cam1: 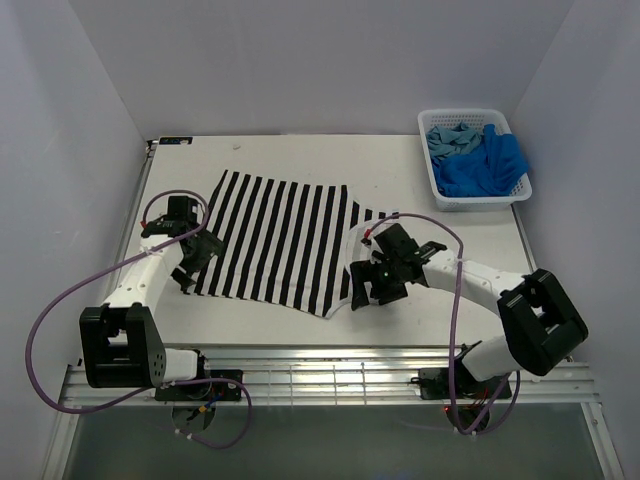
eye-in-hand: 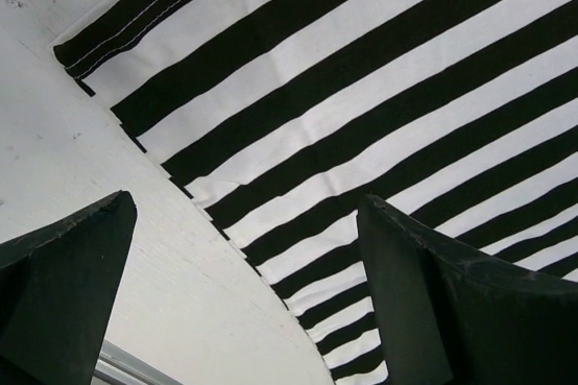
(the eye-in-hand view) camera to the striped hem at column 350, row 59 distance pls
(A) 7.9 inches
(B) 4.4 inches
(A) 7.9 inches
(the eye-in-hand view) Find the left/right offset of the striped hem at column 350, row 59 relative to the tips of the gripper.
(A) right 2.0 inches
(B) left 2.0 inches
(A) right 2.0 inches
